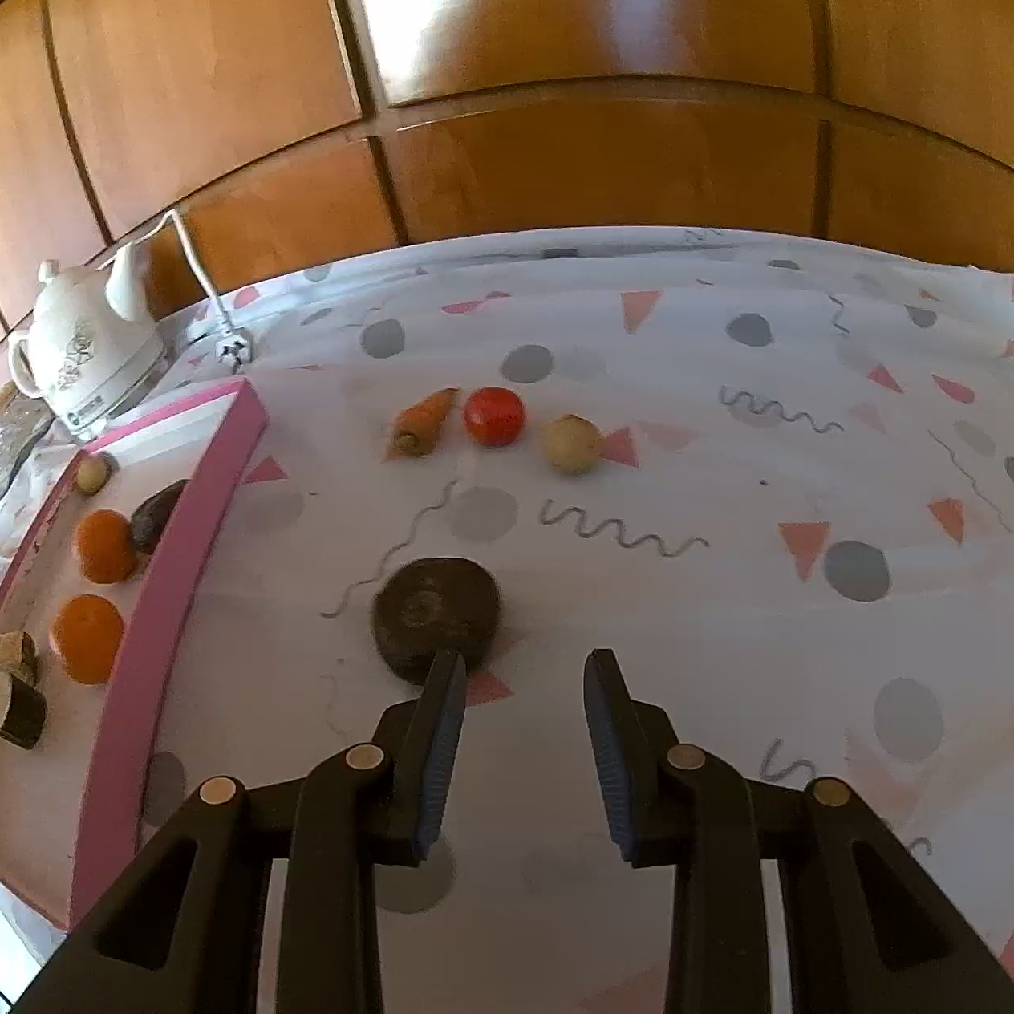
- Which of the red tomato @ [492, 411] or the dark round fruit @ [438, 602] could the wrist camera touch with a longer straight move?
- The red tomato
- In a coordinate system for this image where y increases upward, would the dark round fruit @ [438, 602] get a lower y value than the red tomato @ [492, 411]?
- Yes
